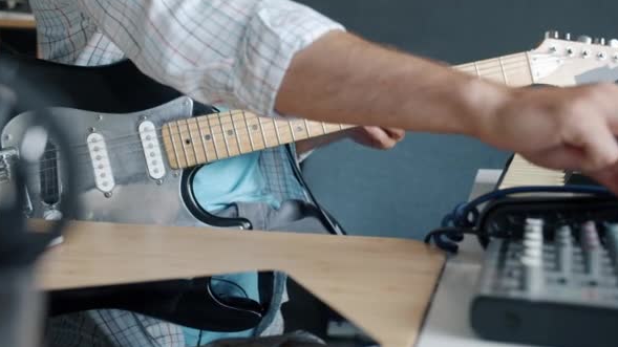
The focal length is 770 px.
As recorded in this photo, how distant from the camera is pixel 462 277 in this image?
1.70 ft

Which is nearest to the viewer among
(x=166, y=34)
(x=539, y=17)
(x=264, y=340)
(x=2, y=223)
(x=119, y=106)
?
(x=2, y=223)

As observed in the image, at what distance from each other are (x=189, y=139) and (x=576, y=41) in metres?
0.53

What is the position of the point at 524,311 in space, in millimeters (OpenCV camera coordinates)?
(110, 71, 392)

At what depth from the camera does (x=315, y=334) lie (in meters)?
0.68

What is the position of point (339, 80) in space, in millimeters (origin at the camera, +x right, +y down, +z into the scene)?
(19, -58, 480)

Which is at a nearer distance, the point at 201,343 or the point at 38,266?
the point at 38,266

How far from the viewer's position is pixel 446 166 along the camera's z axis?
160cm

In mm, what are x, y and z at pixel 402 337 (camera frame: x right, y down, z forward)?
(51, 89, 419)

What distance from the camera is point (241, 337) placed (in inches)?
30.2

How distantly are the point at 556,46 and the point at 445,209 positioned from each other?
63cm

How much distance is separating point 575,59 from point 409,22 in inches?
28.8

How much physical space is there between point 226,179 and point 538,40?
2.97ft

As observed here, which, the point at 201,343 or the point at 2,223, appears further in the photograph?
the point at 201,343

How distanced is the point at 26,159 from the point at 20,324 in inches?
2.2

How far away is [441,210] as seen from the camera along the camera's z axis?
1588 mm

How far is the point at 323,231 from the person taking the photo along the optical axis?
987mm

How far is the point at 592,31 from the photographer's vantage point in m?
1.57

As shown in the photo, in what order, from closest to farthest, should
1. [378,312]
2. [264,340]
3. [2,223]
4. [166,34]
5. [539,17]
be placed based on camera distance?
[2,223] < [378,312] < [166,34] < [264,340] < [539,17]

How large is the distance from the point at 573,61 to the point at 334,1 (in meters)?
0.83

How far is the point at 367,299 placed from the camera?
1.57 feet

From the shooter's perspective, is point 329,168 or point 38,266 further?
point 329,168

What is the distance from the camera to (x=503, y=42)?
1626 mm
